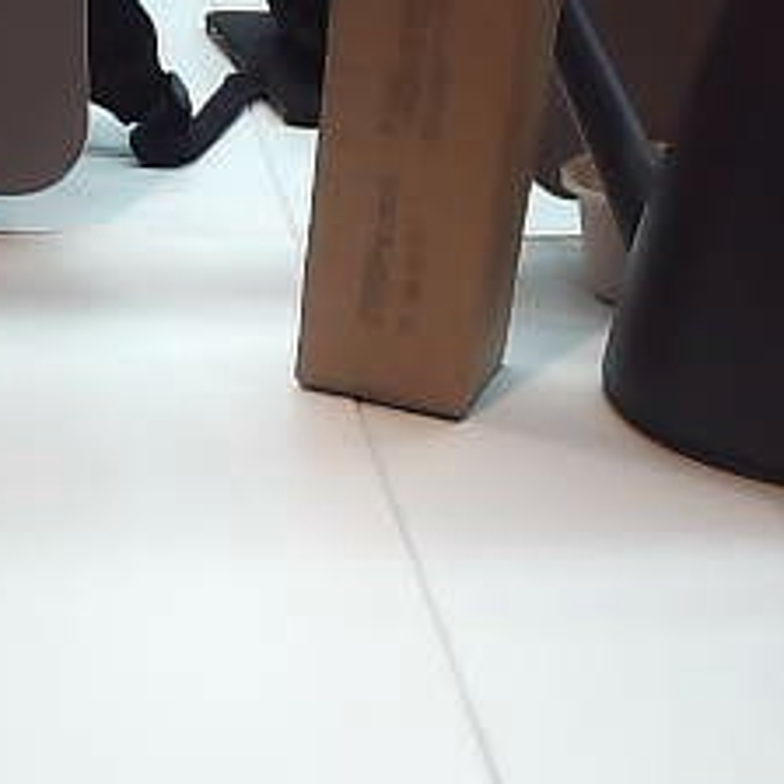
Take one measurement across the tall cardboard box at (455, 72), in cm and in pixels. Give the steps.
True span ~ 7.3 cm
Edge pixels: (332, 54), (543, 85)
Apparent span = sqrt((543 - 332)**2 + (85 - 54)**2) = 213 px
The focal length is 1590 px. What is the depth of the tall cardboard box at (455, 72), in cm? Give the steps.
Depth = focal length * true span / apparent span = 1590 * 7.3 / 213 = 54.5 cm
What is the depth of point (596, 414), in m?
0.60
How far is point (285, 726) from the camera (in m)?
0.41
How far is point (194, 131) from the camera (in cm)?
89.2
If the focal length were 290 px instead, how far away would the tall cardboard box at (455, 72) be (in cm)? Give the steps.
Depth = focal length * true span / apparent span = 290 * 7.3 / 213 = 9.9 cm
